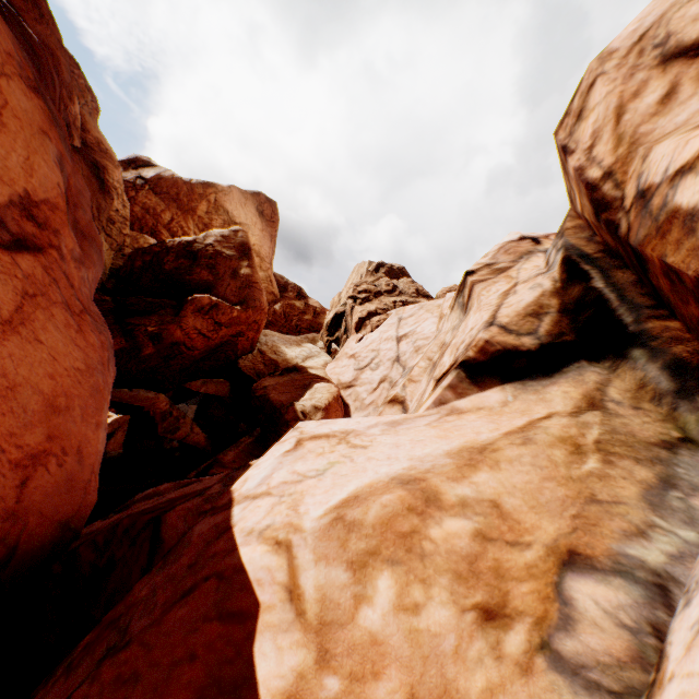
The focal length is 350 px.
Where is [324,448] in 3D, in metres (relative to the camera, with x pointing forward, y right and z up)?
(6.12, -0.43, -1.73)

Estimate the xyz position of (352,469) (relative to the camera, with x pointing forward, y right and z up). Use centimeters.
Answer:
(527, 4, -180)

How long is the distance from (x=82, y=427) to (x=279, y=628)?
7.06m

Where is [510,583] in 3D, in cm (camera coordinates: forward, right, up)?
(355, 163, -238)

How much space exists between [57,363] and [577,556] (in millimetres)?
9140

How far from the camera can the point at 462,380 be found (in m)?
6.68

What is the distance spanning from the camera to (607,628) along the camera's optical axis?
10.4 ft

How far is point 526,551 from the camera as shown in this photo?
3.78m

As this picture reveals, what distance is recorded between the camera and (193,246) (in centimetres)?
2547

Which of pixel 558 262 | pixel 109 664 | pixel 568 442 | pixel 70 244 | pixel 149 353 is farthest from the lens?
pixel 149 353

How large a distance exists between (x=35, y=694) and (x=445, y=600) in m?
5.34

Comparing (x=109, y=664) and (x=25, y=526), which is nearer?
(x=109, y=664)

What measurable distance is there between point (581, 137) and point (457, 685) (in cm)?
852

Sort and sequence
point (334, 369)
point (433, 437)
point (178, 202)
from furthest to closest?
point (178, 202) → point (334, 369) → point (433, 437)

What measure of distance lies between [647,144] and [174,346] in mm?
23276

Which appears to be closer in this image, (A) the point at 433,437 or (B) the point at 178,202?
(A) the point at 433,437

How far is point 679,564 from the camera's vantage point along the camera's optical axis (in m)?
3.54

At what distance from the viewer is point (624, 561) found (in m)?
3.60

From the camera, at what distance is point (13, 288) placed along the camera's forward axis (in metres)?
6.17

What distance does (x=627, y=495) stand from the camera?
416cm

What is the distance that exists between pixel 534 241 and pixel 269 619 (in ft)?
36.9

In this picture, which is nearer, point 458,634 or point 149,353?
point 458,634

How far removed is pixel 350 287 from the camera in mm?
33312
